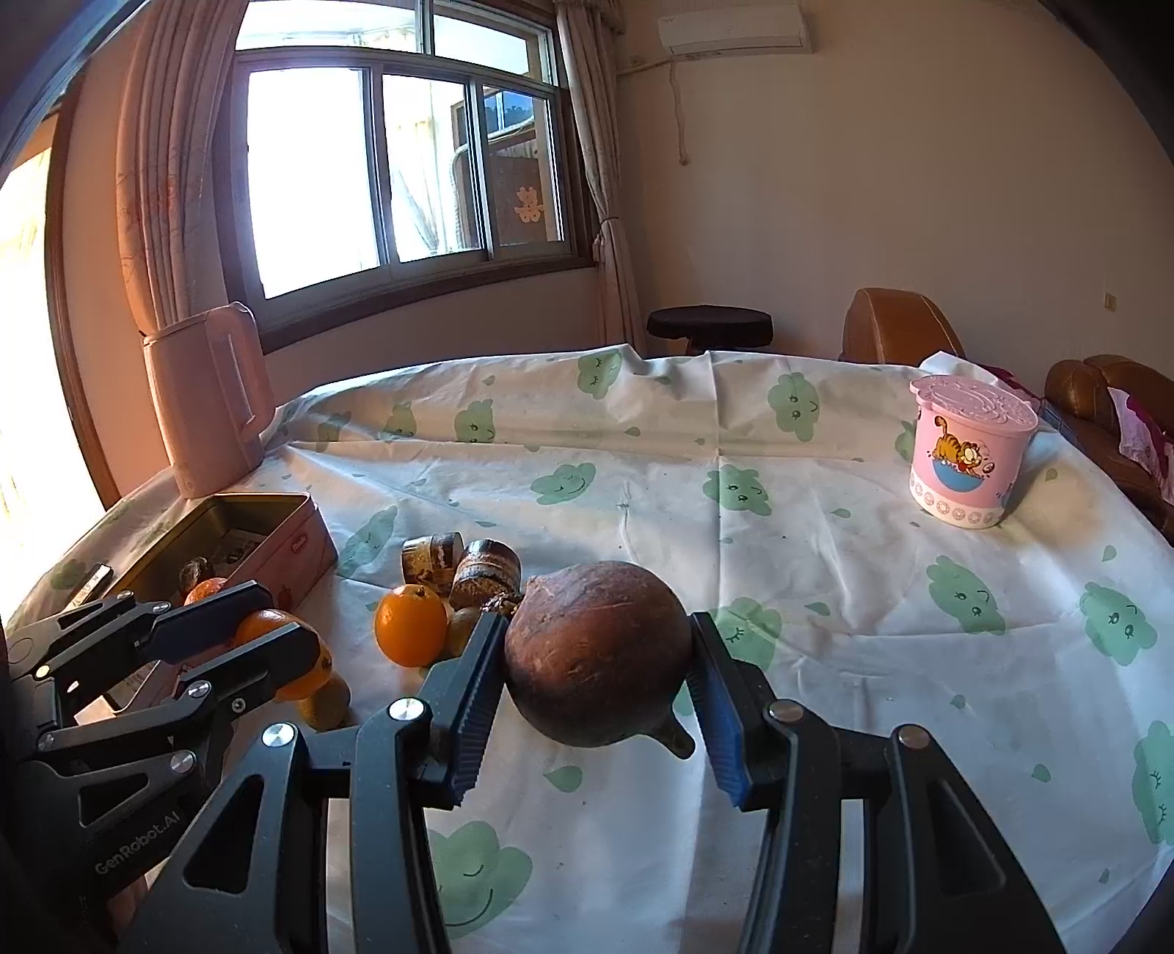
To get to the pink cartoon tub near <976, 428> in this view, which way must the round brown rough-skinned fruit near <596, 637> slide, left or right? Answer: right
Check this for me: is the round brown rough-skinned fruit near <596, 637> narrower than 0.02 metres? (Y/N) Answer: N
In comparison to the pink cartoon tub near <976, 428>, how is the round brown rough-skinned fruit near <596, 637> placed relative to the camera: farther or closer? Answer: closer
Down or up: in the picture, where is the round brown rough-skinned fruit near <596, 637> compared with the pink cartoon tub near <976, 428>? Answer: down
